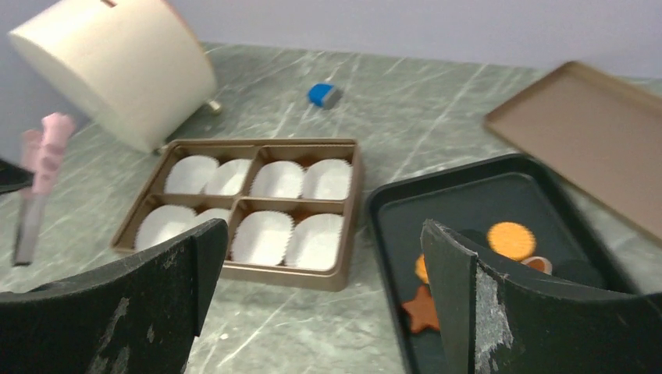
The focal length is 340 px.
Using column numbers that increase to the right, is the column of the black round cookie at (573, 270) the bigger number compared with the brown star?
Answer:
Yes
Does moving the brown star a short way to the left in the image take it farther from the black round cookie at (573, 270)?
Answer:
Yes
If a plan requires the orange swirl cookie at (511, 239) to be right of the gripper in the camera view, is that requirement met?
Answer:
Yes
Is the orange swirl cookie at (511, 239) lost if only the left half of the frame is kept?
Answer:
Yes
